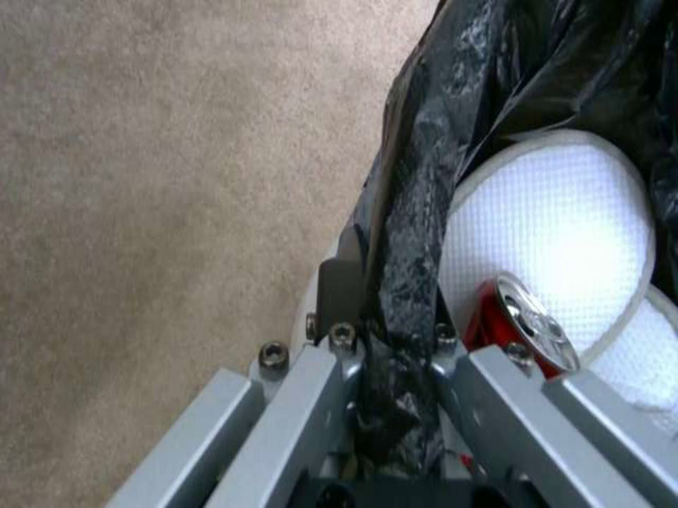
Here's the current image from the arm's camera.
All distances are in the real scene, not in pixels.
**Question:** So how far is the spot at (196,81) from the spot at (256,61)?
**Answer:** About 9.0 centimetres apart.

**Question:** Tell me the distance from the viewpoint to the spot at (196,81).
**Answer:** The depth is 45.0 centimetres.

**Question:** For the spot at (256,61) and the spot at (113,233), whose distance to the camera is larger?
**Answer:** The spot at (256,61).

